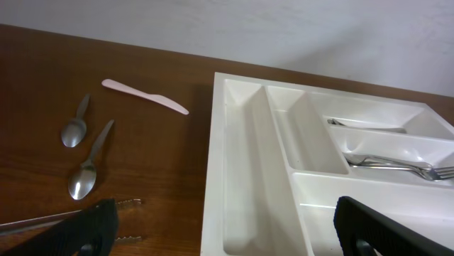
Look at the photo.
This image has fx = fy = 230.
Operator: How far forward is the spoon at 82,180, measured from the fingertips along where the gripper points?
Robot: About 13.3 cm.
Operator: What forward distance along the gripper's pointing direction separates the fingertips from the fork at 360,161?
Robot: About 23.2 cm.
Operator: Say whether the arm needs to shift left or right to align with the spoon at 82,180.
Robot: Left.
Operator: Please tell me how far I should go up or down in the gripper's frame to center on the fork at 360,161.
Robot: Down: 13.3 cm.
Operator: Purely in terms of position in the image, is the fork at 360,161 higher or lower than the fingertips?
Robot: Higher.
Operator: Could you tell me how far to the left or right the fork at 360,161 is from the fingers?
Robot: Right: 20.9 cm.
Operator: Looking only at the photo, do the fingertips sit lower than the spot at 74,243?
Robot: No.
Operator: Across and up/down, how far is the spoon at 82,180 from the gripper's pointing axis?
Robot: Left: 16.2 cm; down: 9.2 cm.
